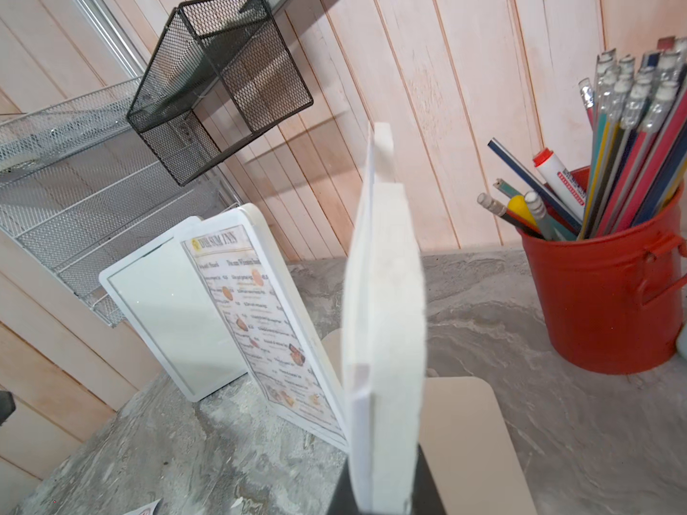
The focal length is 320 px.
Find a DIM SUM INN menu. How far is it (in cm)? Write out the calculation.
Location: (222, 253)
Endpoints: (214, 231), (323, 438)
Size in the image = √((323 - 214)² + (438 - 231)²) = 234 px
Physical size ≈ 20.7 cm
Depth = focal length × physical size / size in the image = 320 × 20.7 / 234 = 28.3 cm
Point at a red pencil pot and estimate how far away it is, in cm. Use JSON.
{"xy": [611, 280], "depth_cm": 20.2}
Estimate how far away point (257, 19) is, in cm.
39.8
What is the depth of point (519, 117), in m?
0.374
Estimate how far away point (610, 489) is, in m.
0.192
